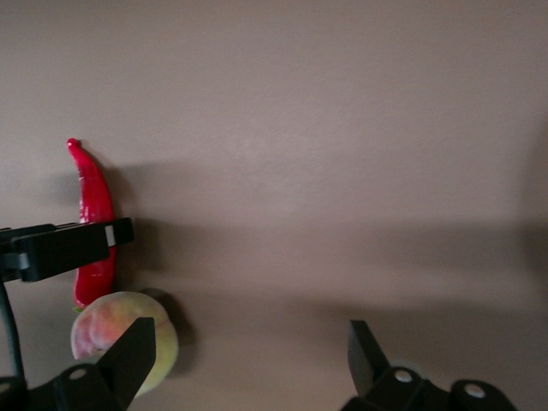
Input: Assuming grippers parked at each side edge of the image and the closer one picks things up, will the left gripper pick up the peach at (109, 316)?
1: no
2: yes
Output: 2
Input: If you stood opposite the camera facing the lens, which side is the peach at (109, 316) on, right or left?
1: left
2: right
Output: 2
